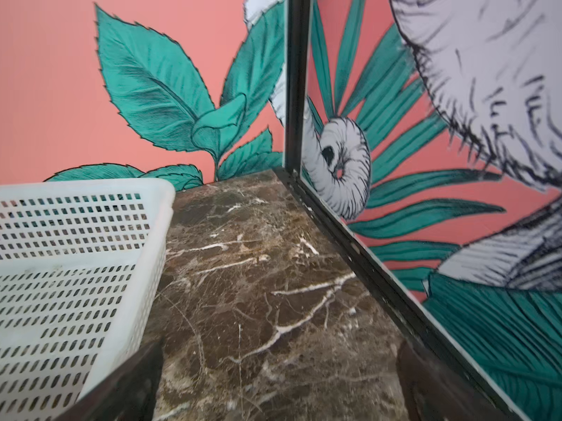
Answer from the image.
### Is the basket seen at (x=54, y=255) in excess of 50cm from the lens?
no

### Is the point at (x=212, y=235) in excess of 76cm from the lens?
no

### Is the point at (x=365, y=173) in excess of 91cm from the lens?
no

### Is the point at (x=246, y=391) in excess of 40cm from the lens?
no

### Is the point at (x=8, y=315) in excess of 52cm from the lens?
no

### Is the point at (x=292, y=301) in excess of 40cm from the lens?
no

